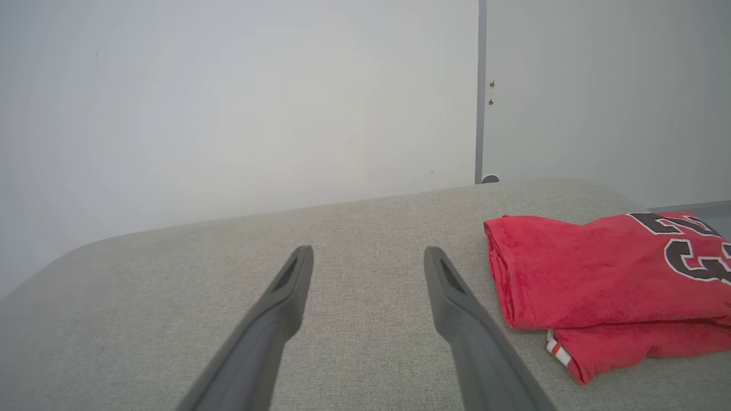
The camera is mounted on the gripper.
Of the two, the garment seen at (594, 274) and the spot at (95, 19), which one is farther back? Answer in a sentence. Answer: Out of the garment seen at (594, 274) and the spot at (95, 19), the one further from the camera is the spot at (95, 19).
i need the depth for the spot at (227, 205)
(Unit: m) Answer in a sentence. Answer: The z-distance from the camera to the spot at (227, 205) is 0.745m.
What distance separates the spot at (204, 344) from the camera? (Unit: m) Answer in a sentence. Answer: The z-distance from the camera to the spot at (204, 344) is 0.285m.
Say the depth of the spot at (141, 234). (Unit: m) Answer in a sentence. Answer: The depth at the spot at (141, 234) is 0.587m.
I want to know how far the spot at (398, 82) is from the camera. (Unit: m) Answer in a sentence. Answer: In this image, the depth of the spot at (398, 82) is roughly 0.589m.
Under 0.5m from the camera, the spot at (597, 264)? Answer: Yes
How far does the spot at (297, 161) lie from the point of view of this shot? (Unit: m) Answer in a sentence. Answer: The camera is separated from the spot at (297, 161) by 0.681m.
